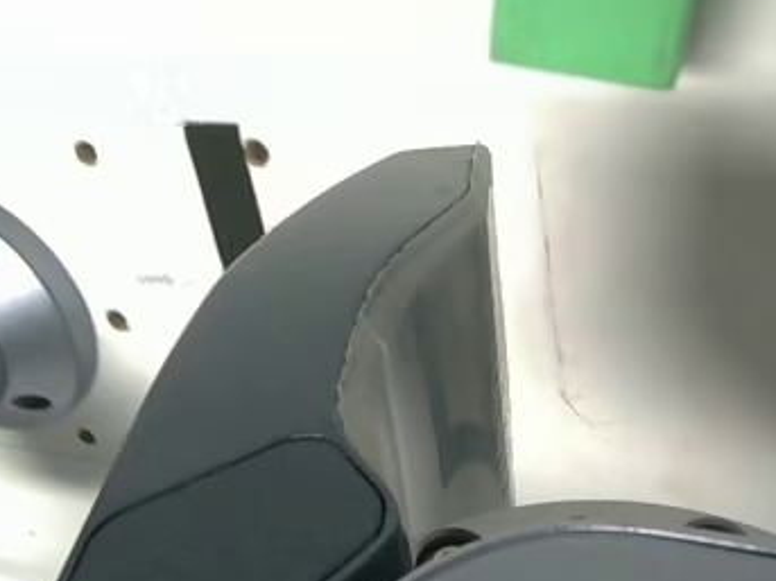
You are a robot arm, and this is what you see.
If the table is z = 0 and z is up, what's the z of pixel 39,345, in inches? around 0.6 in
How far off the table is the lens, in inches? around 8.5 in
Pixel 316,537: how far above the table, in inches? around 6.8 in
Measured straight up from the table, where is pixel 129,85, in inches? around 0.0 in
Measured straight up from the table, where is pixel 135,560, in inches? around 7.0 in
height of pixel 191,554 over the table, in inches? around 6.9 in
